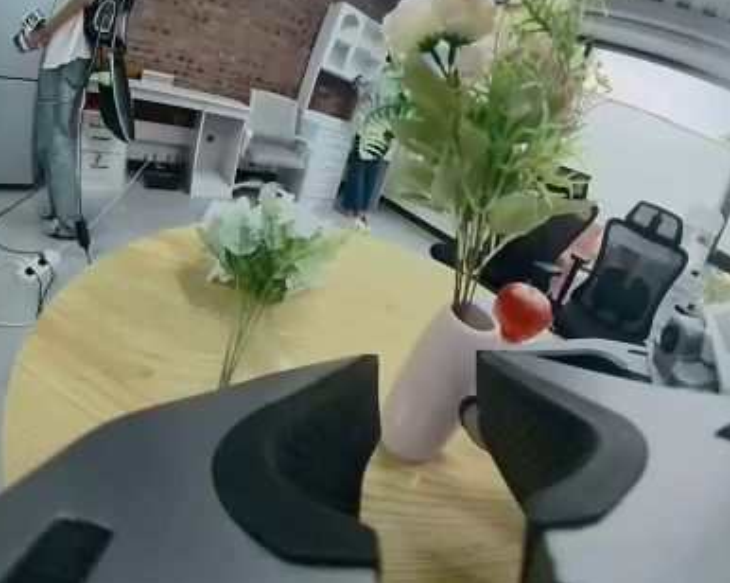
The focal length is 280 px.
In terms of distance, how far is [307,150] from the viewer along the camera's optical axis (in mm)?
2186

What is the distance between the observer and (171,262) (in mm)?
315

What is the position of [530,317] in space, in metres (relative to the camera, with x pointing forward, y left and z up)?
(0.323, -0.203, -0.040)

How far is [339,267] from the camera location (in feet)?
1.401

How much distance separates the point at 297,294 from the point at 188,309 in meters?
0.121

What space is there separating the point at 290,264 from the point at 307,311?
69 millimetres

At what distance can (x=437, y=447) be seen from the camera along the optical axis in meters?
0.207

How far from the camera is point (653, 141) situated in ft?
4.679

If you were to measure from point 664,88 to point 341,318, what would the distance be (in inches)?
126.57

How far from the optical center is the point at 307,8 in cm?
179.0

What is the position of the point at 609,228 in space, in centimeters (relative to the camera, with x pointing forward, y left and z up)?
(119.1, -134.7, 29.0)

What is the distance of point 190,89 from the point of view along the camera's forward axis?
1759 millimetres

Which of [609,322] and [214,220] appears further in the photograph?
[609,322]

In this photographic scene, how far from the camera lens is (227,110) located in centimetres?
171.0

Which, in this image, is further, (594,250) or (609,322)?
(594,250)

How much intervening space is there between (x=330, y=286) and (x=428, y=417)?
22.7cm

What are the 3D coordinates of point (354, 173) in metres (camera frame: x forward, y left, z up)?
(2.403, 0.119, 1.037)

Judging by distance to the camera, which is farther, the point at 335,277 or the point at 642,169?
the point at 642,169

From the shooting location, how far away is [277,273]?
0.284 metres

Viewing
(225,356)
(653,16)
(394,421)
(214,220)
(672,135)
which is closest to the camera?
(394,421)

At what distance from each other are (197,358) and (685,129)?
3229 millimetres

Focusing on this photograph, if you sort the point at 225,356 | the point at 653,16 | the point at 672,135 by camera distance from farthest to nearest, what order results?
1. the point at 672,135
2. the point at 653,16
3. the point at 225,356

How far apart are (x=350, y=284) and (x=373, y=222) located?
7.826ft
